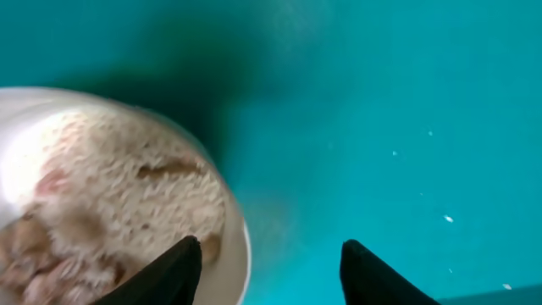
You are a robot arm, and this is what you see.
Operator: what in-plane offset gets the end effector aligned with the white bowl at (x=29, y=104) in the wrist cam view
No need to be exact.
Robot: left by 0.10m; up by 0.04m
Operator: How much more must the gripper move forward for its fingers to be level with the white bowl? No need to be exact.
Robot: 0.04m
